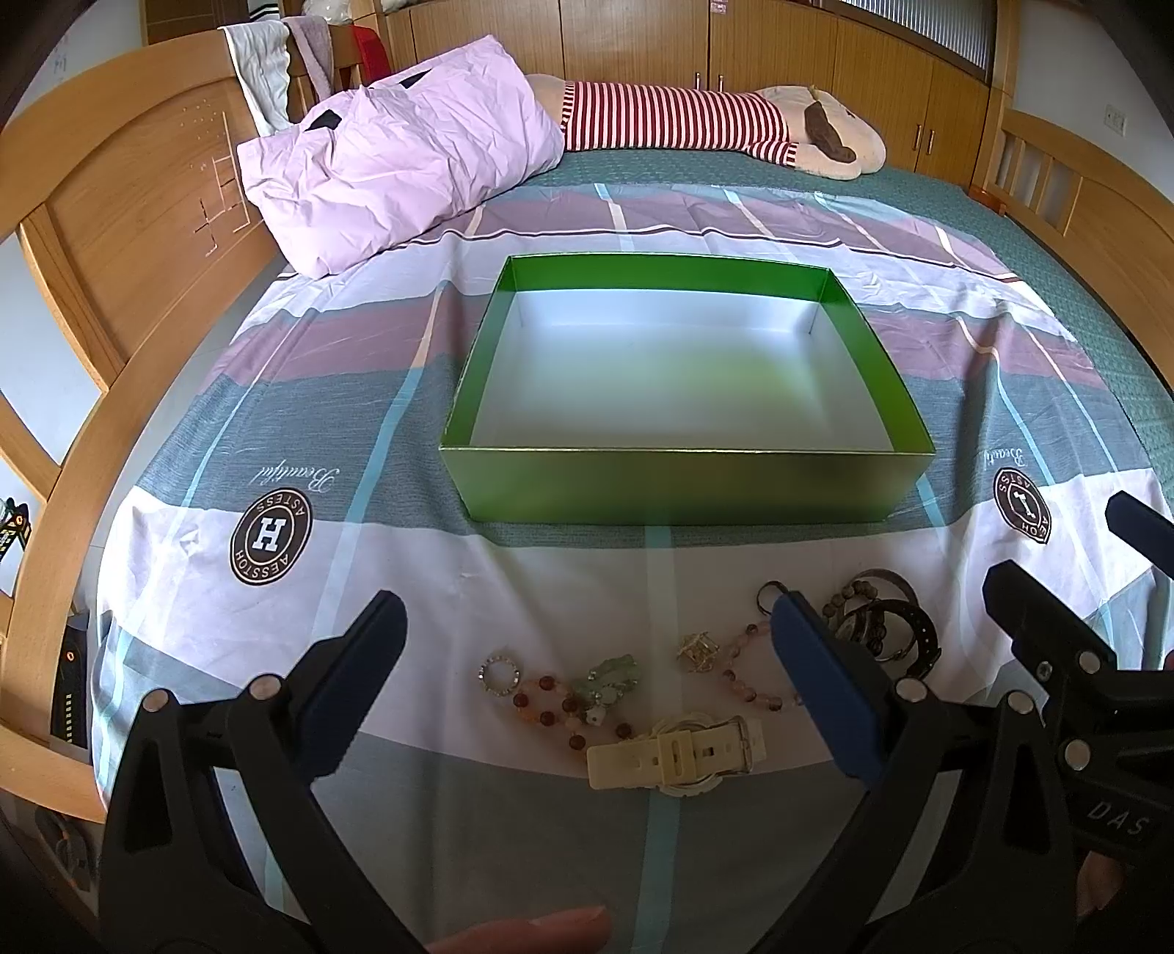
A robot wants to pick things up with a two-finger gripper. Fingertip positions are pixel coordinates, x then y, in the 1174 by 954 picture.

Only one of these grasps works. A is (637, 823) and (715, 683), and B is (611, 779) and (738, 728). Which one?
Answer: A

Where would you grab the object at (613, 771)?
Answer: [[646, 814], [704, 696]]

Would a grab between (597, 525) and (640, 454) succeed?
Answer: Yes

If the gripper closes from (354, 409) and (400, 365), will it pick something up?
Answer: No

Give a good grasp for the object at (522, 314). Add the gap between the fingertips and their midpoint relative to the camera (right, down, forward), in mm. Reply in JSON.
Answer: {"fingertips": [[454, 380], [518, 375]], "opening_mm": 44, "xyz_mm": [-67, -58, 291]}

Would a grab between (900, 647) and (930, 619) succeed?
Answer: Yes

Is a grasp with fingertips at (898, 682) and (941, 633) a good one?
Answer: Yes

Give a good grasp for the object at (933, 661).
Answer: [[896, 685], [942, 630]]

